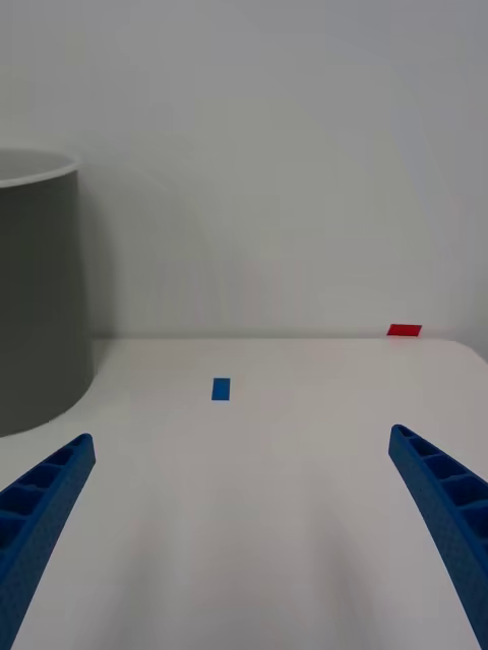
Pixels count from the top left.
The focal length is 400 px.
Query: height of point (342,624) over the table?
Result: It's 0.000m up.
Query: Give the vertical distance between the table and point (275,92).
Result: Its height is 0.286m.
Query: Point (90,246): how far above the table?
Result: It's 0.122m up.
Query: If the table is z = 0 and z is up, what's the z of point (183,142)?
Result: Its height is 0.238m.
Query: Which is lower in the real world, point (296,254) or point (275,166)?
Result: It's point (296,254).
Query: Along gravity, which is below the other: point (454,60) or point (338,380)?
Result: Point (338,380) is lower.
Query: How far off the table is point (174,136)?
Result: Its height is 0.243m.
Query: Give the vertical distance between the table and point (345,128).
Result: Its height is 0.255m.
